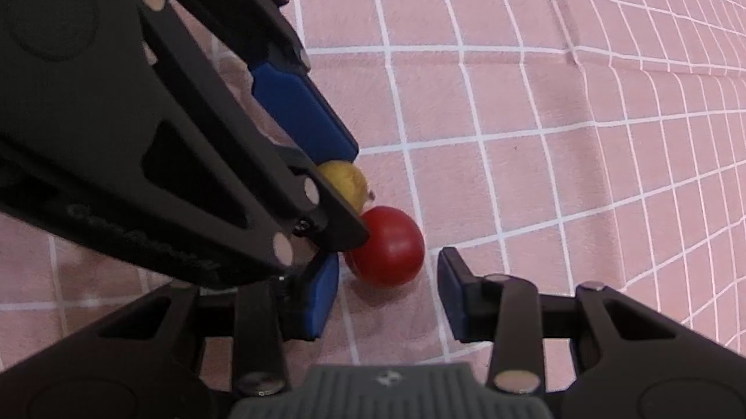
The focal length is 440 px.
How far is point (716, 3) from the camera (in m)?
0.353
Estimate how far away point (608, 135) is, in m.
0.234
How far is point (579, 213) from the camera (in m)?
0.213
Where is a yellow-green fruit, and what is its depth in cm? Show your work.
Pixel: (349, 177)
Opposite edges: (328, 161), (367, 199)
Apparent span = √((367 - 328)² + (199 - 161)²) = 54 px
True span ≈ 1.9 cm
Distance from the camera = focal length · true span / apparent span = 440 · 1.9 / 54 = 15.5 cm
